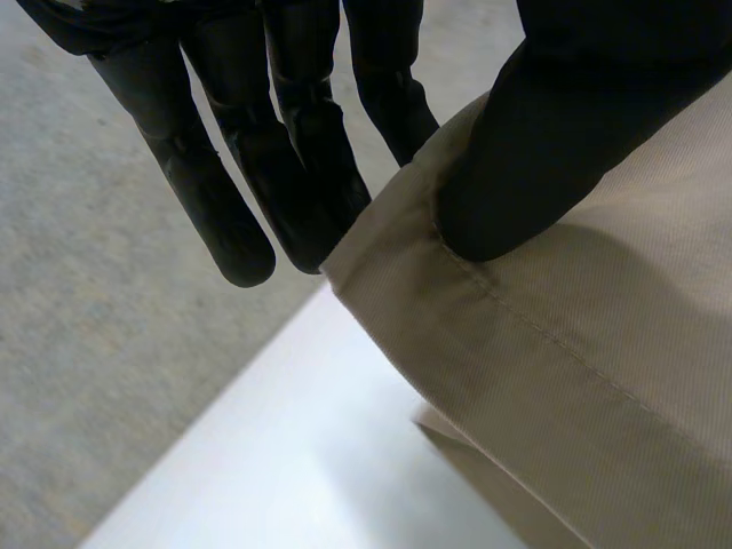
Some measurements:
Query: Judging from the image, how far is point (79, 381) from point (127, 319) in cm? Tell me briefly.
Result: I get 8 centimeters.
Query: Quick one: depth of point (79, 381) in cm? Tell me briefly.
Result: Around 50 centimeters.
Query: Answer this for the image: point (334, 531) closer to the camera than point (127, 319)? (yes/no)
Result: Yes.
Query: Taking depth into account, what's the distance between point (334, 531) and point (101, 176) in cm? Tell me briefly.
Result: Best guess: 45 centimeters.
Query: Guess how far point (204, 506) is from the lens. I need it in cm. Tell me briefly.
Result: The camera is 38 centimeters from point (204, 506).
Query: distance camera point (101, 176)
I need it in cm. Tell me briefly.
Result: 50 centimeters.
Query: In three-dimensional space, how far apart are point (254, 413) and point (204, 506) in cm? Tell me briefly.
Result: Approximately 10 centimeters.
